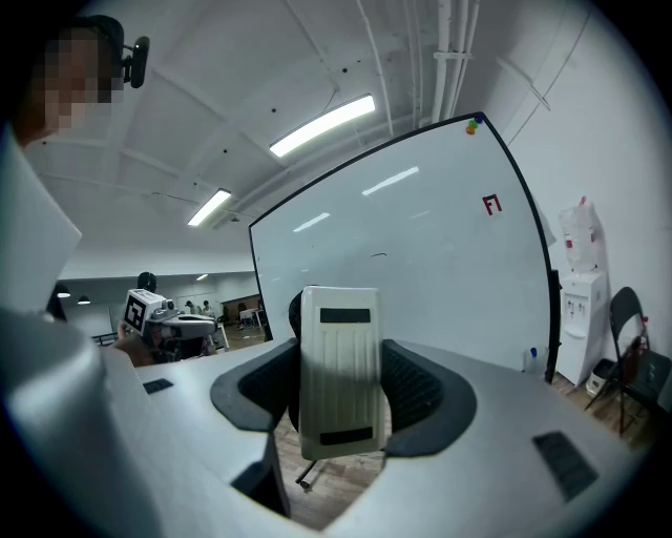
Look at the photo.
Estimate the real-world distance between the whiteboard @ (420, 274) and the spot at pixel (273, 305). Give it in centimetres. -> About 69.2 centimetres.
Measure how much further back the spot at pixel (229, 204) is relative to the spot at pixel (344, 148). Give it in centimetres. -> About 68.0 centimetres.
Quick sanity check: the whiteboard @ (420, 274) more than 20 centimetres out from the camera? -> Yes.
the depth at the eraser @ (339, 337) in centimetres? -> About 8.9 centimetres.
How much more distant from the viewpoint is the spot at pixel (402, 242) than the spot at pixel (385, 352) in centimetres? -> About 39.7 centimetres.
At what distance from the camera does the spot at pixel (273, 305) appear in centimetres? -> About 77.6 centimetres.
